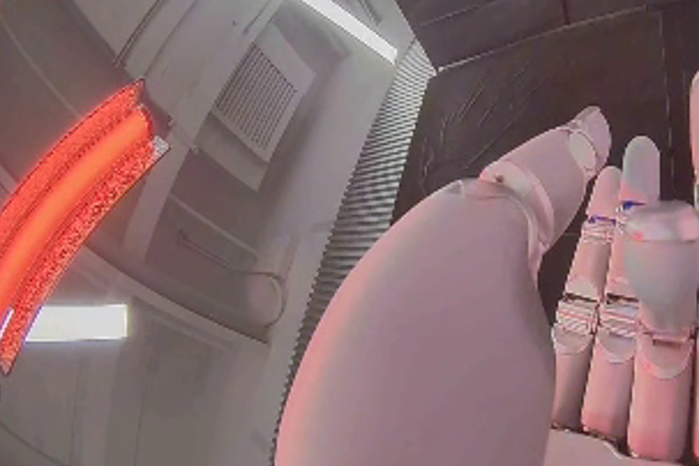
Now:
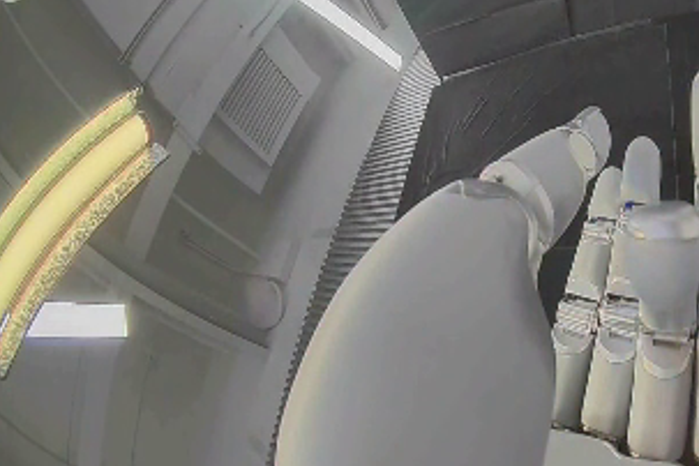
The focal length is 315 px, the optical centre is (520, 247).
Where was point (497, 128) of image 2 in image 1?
[493, 116]
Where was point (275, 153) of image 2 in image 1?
[271, 149]
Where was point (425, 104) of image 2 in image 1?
[421, 96]
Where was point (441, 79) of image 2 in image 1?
[437, 70]
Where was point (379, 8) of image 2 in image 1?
[373, 1]
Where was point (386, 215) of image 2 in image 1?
[384, 207]
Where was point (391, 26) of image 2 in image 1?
[385, 19]
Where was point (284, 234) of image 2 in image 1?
[282, 229]
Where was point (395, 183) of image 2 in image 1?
[393, 174]
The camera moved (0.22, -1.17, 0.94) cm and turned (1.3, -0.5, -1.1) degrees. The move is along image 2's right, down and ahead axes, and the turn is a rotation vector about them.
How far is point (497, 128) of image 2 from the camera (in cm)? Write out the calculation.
Same point in image 1: (493, 116)
Lens distortion: too large to triangulate
Depth by eye ≈ 115.5 cm
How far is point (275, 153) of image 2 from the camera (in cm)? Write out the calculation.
Same point in image 1: (271, 149)
Lens distortion: too large to triangulate
Depth by eye ≈ 151.4 cm
